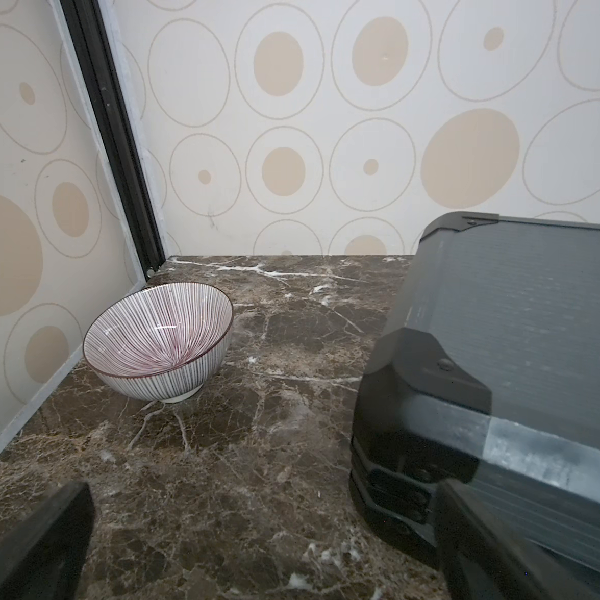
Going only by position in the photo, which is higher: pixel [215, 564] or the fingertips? the fingertips
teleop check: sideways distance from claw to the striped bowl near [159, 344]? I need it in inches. 3.6 in to the left
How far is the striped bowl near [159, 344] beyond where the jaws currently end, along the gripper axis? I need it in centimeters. about 20.0 cm
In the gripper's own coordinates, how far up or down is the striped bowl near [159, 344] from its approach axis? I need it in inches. 3.2 in down
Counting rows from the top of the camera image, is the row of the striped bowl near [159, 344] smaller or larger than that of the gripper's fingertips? smaller
